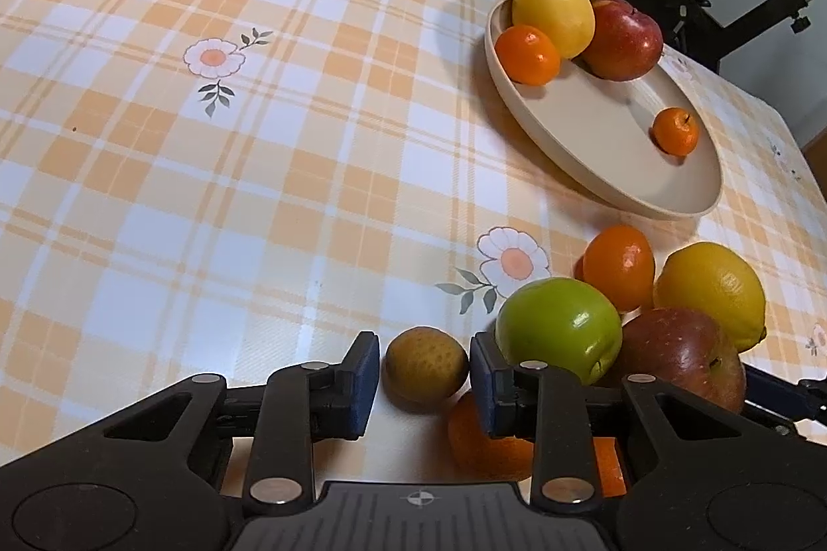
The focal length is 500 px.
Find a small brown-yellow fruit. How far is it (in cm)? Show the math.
Location: (426, 366)
Edges: (388, 347), (461, 384)
Apparent span = sqrt((461 - 388)**2 + (384 - 347)**2) = 82 px
Actual span ~ 2.7 cm
Distance = focal length * actual span / apparent span = 500 * 2.7 / 82 = 16.5 cm
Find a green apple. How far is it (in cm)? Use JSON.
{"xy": [558, 321], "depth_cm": 16.2}
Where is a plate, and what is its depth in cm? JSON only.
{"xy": [591, 124], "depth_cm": 30.3}
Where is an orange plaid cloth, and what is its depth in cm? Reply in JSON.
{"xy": [205, 121], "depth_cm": 19.9}
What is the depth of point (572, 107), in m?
0.30
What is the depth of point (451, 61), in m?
0.29
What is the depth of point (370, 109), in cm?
24.0
